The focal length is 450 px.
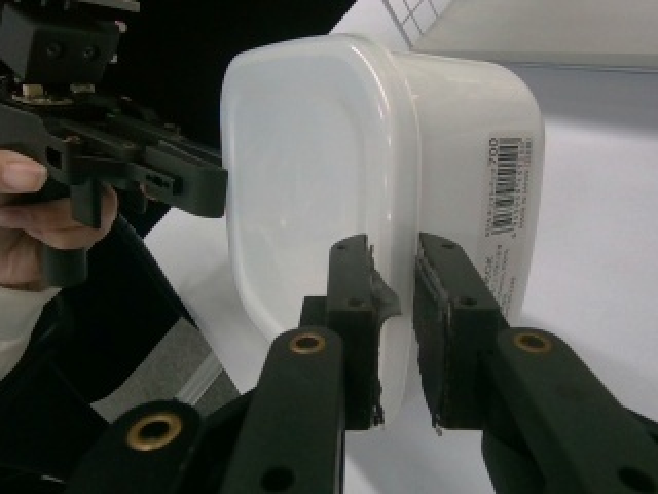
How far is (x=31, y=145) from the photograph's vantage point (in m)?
0.207

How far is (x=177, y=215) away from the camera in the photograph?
1.721ft

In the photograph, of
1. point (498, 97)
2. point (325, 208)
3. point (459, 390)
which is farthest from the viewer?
point (325, 208)

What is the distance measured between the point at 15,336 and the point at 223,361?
13.5cm

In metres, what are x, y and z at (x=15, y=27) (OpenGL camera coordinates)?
(-0.139, 0.097, -0.205)

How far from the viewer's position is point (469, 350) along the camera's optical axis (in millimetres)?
74

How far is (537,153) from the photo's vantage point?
0.145 m

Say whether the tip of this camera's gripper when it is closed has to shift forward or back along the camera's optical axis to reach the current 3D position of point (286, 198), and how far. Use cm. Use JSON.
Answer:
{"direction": "forward", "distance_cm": 7.1}

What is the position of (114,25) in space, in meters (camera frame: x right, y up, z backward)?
(-0.110, 0.114, -0.235)

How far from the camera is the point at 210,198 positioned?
209mm

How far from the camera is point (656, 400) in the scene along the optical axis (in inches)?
6.70

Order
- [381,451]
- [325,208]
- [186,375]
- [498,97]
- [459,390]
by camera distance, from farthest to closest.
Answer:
1. [186,375]
2. [381,451]
3. [325,208]
4. [498,97]
5. [459,390]

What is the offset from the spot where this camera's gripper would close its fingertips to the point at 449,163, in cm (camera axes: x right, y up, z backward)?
(1.8, 2.9, -0.7)

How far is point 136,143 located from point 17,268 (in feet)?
0.419

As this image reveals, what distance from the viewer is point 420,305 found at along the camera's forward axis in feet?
0.312

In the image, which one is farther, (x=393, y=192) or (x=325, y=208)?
(x=325, y=208)

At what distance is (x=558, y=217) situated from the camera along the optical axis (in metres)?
0.239

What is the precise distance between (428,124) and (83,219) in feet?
0.621

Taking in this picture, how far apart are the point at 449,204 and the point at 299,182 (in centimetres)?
6.8

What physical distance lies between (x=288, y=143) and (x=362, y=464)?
16.6 cm

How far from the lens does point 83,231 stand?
0.853 ft

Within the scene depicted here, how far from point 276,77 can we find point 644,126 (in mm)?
205

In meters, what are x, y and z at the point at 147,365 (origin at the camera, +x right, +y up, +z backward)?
(-0.574, -0.375, -1.444)

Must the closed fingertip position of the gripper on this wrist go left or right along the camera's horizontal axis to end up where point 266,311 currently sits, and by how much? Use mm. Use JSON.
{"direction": "left", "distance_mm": 43}

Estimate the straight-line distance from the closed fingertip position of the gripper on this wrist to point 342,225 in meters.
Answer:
0.041

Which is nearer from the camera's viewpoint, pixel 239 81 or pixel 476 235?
pixel 476 235

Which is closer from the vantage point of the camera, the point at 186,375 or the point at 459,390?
the point at 459,390
